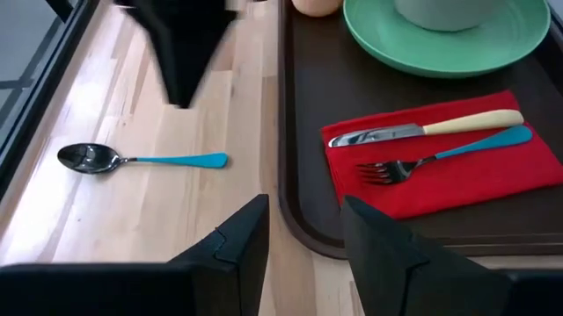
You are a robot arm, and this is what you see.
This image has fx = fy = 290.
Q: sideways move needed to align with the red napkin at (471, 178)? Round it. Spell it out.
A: right by eighteen centimetres
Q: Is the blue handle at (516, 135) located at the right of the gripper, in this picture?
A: yes
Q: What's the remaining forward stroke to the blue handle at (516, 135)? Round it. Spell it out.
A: twenty centimetres
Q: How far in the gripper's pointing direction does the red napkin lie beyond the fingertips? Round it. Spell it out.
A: seventeen centimetres
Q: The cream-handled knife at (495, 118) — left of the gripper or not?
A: no
